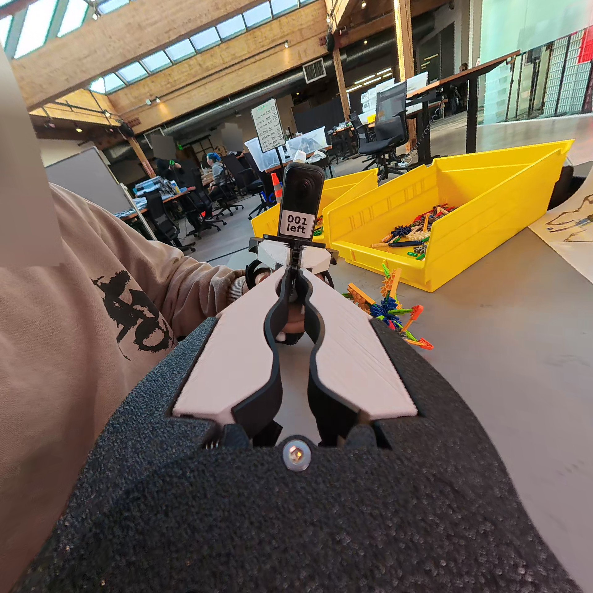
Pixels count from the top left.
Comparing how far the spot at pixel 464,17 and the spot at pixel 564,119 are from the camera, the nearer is the spot at pixel 564,119.
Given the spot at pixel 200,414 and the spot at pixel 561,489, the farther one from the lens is the spot at pixel 561,489.
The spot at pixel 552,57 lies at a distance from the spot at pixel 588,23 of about 0.55 m.
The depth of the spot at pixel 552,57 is 3.56 m.
